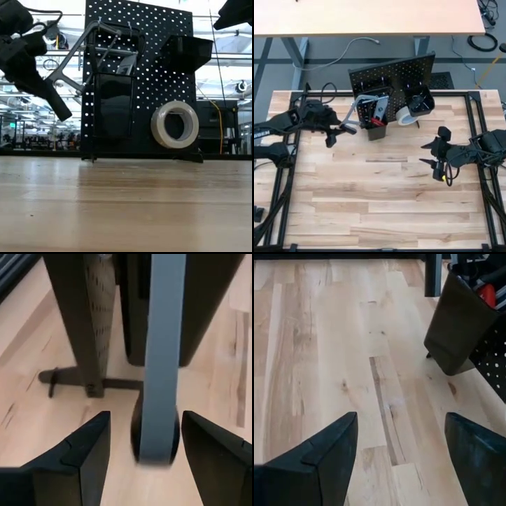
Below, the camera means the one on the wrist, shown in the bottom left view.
(1) Would you say the bar clamp at [160, 359] lies more than 1 inch from where the camera is?
a. No
b. Yes
Solution: b. Yes
(2) So how far is the bar clamp at [160, 359] from the point at [237, 350]?
a. 11.0 inches
b. 6.7 inches
Solution: a. 11.0 inches
(3) please estimate depth for the point at [93, 383]
a. 8.9 inches
b. 19.2 inches
c. 41.3 inches
Solution: a. 8.9 inches
(4) The point at [237, 350] and the point at [37, 422]: which is further from the camera?
a. the point at [237, 350]
b. the point at [37, 422]
Solution: a. the point at [237, 350]
(5) What is the depth value of the point at [119, 408]?
a. 10.2 inches
b. 4.0 inches
c. 6.4 inches
Solution: a. 10.2 inches
(6) Who's farther from the camera here, the point at [33, 435] or the point at [88, 341]?
a. the point at [33, 435]
b. the point at [88, 341]
Solution: a. the point at [33, 435]
